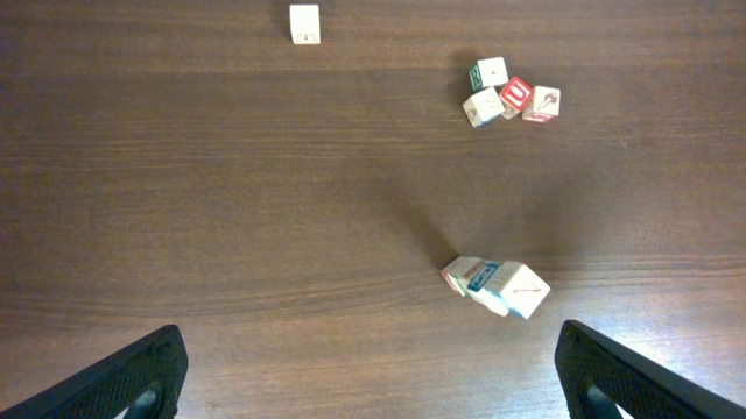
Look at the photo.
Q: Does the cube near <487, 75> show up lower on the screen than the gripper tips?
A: No.
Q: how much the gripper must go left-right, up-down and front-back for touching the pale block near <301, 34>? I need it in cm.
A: Left: 7.9cm; up: 6.4cm; forward: 38.1cm.
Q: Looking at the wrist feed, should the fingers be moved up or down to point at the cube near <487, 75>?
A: Up.
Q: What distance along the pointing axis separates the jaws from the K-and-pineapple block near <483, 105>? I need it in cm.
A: Approx. 35.7cm.
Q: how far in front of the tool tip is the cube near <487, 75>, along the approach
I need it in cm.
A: Approx. 37.5cm.
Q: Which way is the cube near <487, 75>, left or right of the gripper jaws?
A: Right.
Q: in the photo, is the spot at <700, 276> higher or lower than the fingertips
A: Higher.
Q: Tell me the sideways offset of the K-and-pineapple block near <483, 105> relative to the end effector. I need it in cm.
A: Right: 12.1cm.
